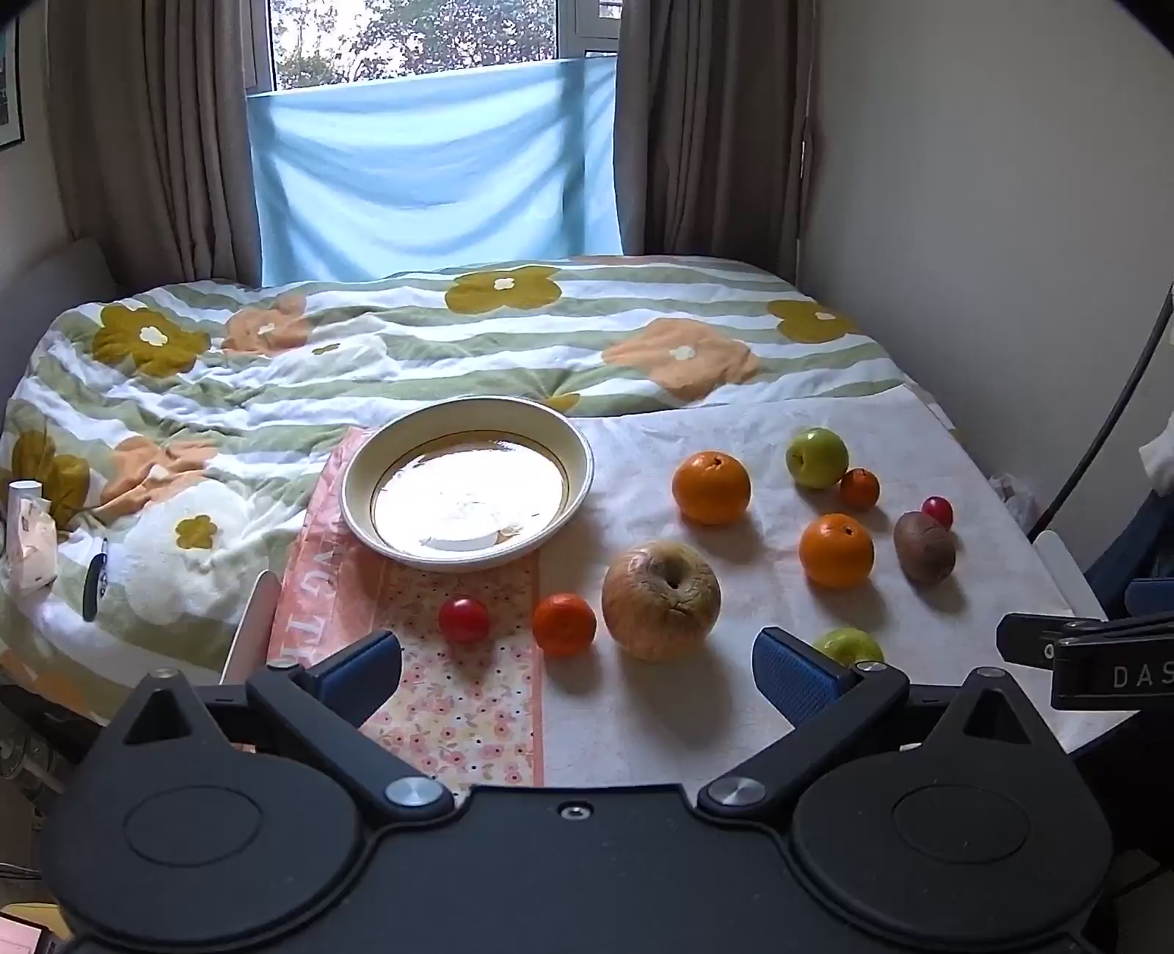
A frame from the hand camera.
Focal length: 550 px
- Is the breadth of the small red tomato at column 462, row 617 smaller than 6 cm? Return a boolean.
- True
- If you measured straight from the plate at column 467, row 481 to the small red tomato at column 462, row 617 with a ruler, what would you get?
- Estimated: 14.7 cm.
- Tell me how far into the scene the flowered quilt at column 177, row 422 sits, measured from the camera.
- It's about 85.5 cm away.
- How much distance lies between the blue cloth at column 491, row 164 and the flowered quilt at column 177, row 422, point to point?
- They're about 113.2 cm apart.
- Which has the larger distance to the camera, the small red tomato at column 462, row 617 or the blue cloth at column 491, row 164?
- It would be the blue cloth.
